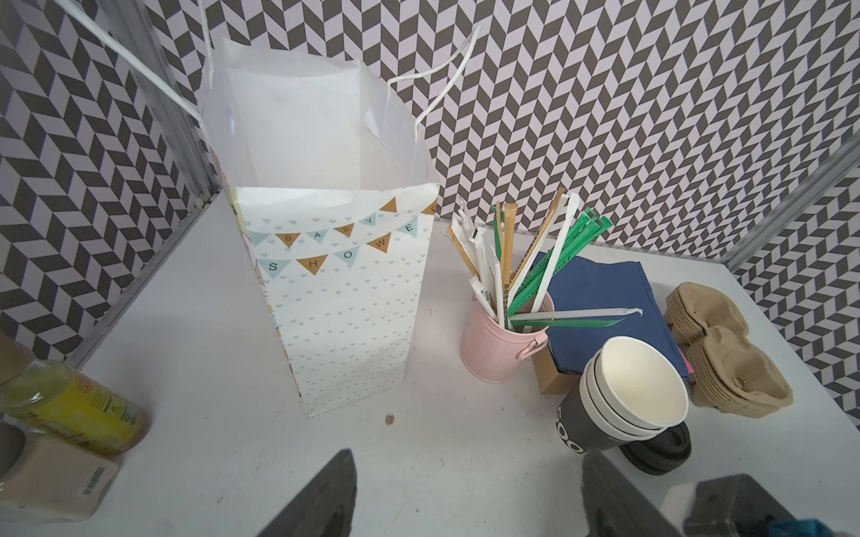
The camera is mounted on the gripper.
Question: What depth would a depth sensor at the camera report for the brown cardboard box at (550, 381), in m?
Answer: 0.397m

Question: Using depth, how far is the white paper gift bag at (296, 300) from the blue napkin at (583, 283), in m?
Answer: 0.421m

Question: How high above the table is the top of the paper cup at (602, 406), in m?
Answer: 0.124m

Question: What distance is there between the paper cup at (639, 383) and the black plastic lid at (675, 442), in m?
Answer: 0.128m

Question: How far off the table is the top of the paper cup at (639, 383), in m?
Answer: 0.147m

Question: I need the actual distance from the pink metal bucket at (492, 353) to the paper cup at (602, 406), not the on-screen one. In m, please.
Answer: 0.125m

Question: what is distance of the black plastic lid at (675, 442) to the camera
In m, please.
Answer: 0.372m

